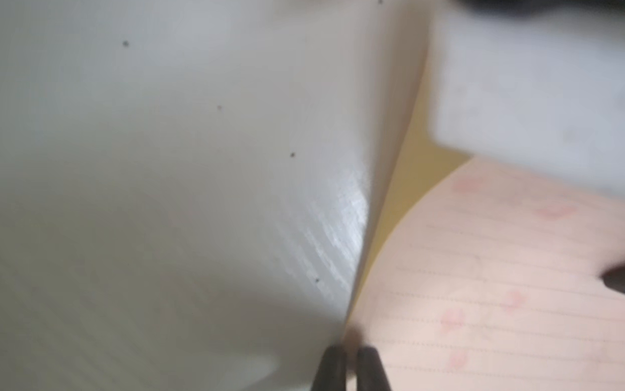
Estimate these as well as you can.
Need depth of the surface at x=295, y=233 from the camera.
[A] 2 in
[B] 3 in
[C] 10 in
[D] 6 in
[B]
Depth estimate for the surface at x=264, y=187, please.
[A] 5 in
[B] 7 in
[C] 3 in
[C]
I'd like the distance from the camera to the surface at x=295, y=325.
[A] 6 in
[B] 4 in
[C] 1 in
[D] 2 in
[B]
Which sits closer to the camera, the surface at x=43, y=49 or the surface at x=555, y=234, in this frame?
[A] the surface at x=555, y=234
[B] the surface at x=43, y=49
[B]
